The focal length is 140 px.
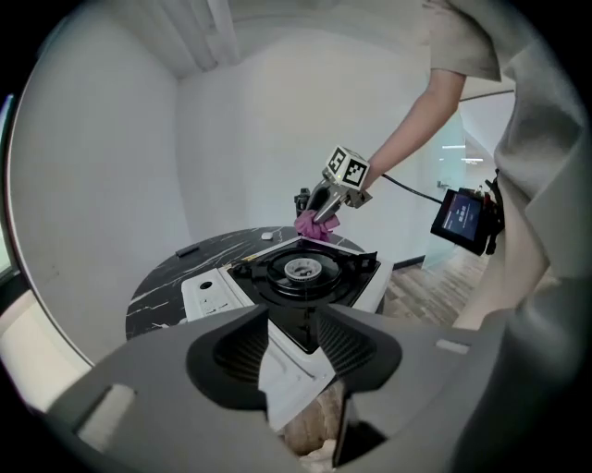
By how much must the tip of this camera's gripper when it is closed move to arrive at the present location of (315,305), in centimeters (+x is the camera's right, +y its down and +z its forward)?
(1.8, 3.7, 5.8)

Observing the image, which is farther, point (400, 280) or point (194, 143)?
point (400, 280)

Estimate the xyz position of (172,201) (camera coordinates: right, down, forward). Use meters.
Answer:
(-0.932, -0.258, 0.838)

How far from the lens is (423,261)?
156.9 centimetres

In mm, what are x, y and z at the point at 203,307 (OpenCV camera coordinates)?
(-127, 100, 161)

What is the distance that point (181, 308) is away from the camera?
0.249 metres

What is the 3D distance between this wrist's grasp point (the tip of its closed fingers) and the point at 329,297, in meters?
0.085

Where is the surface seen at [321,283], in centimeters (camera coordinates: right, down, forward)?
(4.0, 7.4, 20.9)

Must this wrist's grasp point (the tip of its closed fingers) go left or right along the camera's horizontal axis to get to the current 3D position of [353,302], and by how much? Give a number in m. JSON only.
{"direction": "right", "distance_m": 0.068}

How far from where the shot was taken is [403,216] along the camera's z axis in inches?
50.43

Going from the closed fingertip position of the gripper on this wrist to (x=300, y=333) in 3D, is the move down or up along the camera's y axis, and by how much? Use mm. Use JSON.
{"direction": "down", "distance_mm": 51}

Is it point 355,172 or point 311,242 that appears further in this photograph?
point 311,242

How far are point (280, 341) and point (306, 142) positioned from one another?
1.139 m

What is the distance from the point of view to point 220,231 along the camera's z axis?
1.064m

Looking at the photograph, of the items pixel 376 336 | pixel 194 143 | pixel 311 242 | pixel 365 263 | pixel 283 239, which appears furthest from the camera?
pixel 194 143

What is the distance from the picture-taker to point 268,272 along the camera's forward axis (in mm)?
238

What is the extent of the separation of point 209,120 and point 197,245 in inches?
36.77

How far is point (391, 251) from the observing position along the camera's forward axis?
1418mm

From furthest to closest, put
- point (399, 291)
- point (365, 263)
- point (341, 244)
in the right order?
point (399, 291)
point (341, 244)
point (365, 263)

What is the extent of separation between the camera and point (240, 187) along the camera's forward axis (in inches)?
38.65

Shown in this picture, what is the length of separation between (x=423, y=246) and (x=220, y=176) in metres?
2.395

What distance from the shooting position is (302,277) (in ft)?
0.739

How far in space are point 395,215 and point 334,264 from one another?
142.0 cm

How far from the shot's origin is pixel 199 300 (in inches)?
6.77

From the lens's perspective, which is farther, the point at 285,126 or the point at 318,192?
the point at 285,126

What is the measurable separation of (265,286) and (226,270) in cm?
10.3

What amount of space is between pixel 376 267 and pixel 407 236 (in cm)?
163.2
